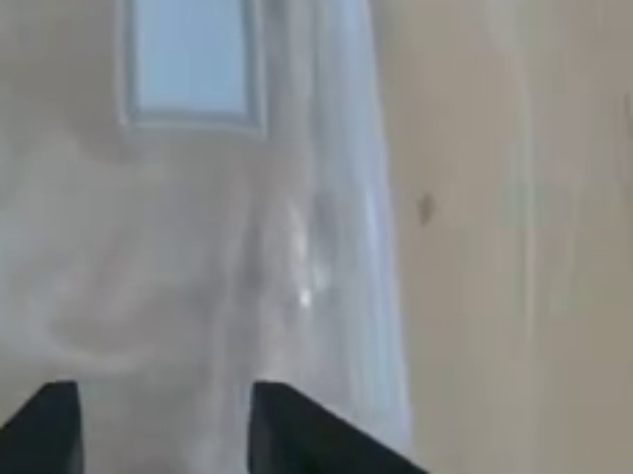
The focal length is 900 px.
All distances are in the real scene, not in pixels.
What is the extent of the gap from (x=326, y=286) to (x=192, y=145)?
3.5 centimetres

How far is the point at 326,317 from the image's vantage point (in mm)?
167

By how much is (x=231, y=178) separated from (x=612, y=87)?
3.11 inches

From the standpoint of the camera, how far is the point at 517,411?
0.569 ft

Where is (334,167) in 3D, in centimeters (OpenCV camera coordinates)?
(0.2, -1.3, 17.4)

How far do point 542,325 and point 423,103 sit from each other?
0.047 m

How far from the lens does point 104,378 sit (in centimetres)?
15.2

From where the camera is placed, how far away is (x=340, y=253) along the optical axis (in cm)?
17.1

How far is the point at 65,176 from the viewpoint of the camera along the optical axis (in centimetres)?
15.8

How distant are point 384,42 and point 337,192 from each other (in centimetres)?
3.2

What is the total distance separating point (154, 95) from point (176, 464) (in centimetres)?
6.7

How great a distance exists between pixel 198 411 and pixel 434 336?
46 millimetres

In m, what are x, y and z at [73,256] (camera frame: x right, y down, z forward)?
(-0.043, 0.003, 0.155)

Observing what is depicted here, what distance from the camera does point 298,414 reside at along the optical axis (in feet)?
0.323

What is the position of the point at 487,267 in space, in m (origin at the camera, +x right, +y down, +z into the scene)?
(0.030, 0.006, 0.179)

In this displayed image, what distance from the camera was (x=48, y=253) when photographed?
154mm

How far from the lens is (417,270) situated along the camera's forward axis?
174 mm

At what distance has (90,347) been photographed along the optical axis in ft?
0.499
